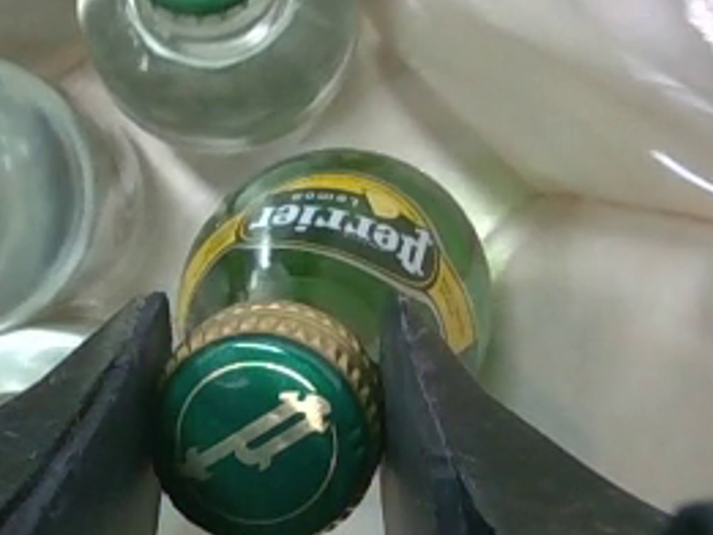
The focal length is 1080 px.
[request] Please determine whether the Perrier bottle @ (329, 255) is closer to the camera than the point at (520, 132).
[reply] Yes.
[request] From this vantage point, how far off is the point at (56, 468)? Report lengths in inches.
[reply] 3.3 in.
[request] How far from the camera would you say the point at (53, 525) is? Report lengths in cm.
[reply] 7.3 cm.
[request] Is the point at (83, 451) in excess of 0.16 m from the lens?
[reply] No.
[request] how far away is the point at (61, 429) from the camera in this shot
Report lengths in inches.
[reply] 3.6 in.
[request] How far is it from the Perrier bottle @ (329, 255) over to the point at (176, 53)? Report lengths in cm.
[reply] 5.5 cm.
